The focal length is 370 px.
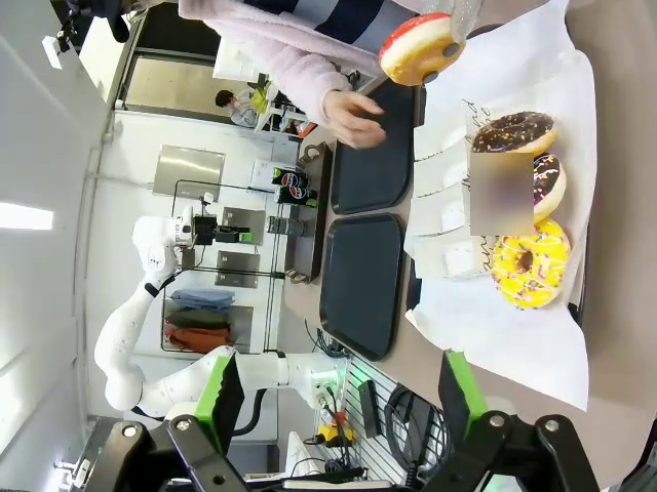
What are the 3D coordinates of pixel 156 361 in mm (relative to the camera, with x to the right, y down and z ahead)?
(-1494, 932, 3055)

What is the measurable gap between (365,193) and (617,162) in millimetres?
494

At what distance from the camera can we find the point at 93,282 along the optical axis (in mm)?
2841

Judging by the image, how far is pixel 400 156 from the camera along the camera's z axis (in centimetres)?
61.3

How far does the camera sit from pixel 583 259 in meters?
0.281

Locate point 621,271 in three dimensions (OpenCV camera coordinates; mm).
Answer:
(269, 12, 261)

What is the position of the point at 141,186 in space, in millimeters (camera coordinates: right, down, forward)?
(-1555, -613, 2911)

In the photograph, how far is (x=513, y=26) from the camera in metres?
0.346

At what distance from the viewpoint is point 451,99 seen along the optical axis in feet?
1.540

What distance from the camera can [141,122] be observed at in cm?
287.6

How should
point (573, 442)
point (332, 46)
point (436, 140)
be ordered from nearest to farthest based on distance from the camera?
point (573, 442) < point (436, 140) < point (332, 46)

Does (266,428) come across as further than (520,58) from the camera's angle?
Yes

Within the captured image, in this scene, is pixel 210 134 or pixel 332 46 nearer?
pixel 332 46

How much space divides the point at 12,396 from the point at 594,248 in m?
2.555

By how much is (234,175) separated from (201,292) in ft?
3.462

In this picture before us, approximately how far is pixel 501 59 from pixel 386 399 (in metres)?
0.718

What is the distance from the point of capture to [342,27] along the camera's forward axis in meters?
0.649

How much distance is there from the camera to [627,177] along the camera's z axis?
0.254m

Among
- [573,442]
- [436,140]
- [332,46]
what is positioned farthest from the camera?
[332,46]

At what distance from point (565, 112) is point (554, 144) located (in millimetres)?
36

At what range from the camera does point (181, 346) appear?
10.180 ft

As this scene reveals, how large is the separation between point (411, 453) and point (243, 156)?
293.0 centimetres

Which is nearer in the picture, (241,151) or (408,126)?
(408,126)
